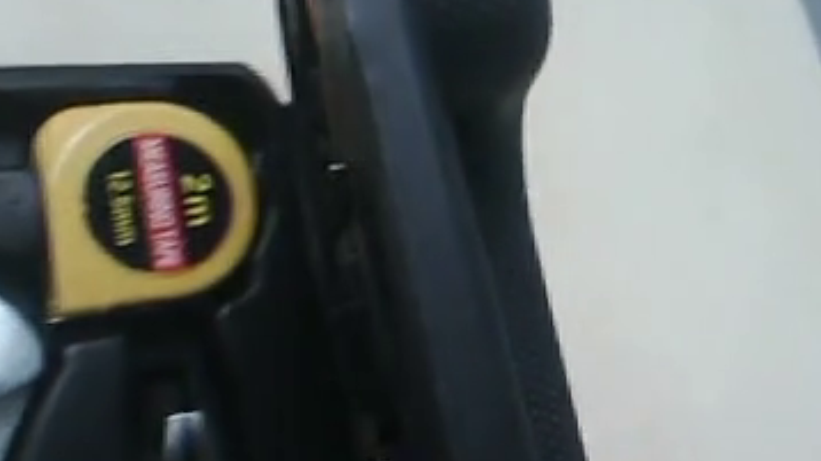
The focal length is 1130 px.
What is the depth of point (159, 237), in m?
0.286
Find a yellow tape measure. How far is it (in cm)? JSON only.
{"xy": [145, 180], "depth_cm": 28.6}
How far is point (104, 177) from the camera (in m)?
0.281
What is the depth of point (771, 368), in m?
0.435
